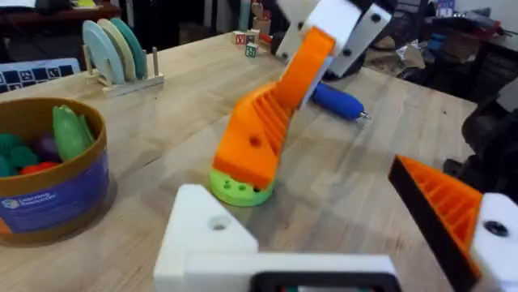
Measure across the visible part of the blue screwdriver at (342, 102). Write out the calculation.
Physical size ≈ 4.6 cm
Endpoints: (337, 113), (347, 93)
Size in the image = √((347 − 337)² + (113 − 93)²) = 22 px
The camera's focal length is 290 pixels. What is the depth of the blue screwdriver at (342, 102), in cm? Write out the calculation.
Distance from the camera = focal length × physical size / size in the image = 290 × 4.6 / 22 = 60.6 cm
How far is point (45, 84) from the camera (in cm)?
54.7
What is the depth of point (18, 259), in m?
0.280
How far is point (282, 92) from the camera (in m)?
0.204
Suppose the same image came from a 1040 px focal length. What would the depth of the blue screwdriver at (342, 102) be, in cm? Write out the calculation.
Distance from the camera = focal length × physical size / size in the image = 1040 × 4.6 / 22 = 217.5 cm
